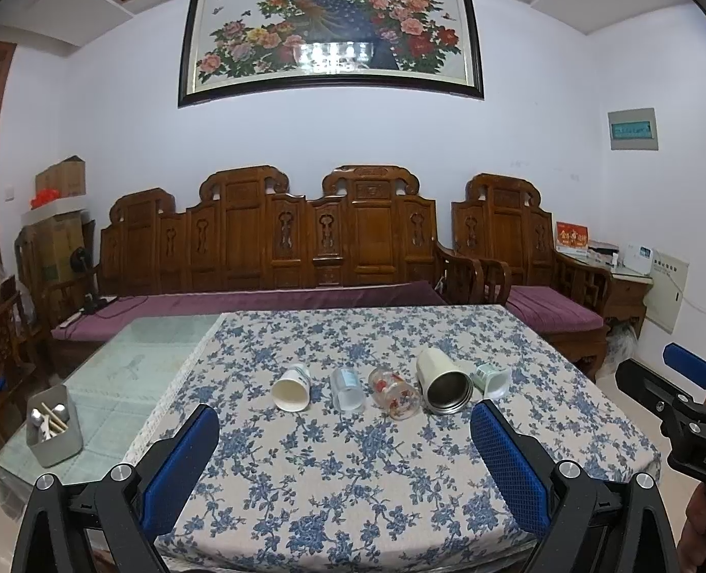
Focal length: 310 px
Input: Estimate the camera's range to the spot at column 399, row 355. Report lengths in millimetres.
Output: 742 millimetres
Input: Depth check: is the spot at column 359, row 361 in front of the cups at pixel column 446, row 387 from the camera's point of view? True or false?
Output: False
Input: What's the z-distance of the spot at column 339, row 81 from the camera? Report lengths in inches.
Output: 59.2 inches
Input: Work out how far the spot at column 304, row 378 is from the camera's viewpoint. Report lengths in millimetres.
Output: 564 millimetres
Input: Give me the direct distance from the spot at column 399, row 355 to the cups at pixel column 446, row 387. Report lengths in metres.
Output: 0.203 metres
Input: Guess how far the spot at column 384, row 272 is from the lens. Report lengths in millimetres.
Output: 1676 millimetres
